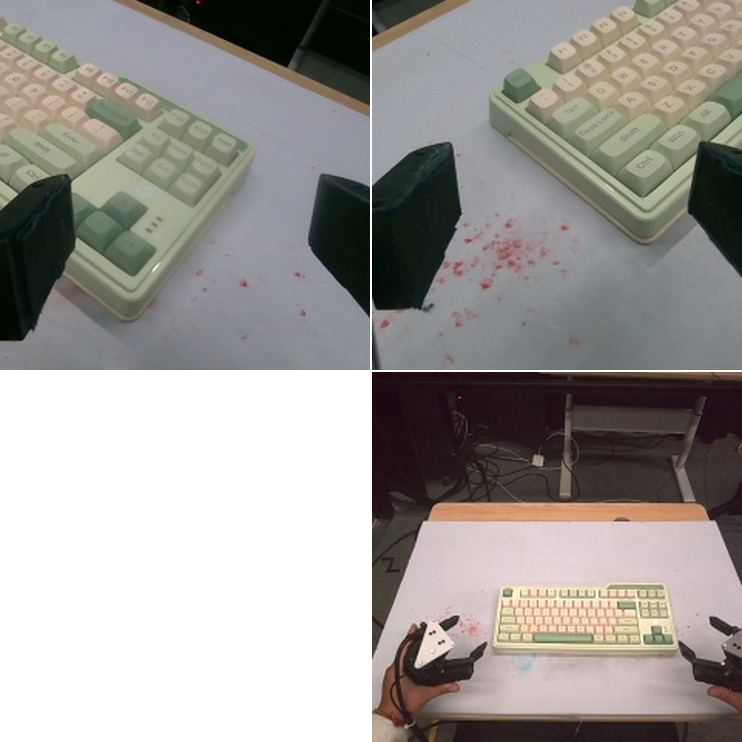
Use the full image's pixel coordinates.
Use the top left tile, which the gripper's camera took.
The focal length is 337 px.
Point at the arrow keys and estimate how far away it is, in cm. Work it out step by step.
Pixel: (128, 250)
Edge pixels: (116, 241), (144, 263)
Apparent size = √((144 − 116)² + (263 − 241)²) = 36 px
Physical size ≈ 1.7 cm
Depth = focal length × physical size ÷ apparent size = 337 × 1.7 ÷ 36 = 15.9 cm
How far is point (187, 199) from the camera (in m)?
0.198
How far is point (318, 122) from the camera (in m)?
0.368
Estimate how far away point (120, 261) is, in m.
0.162
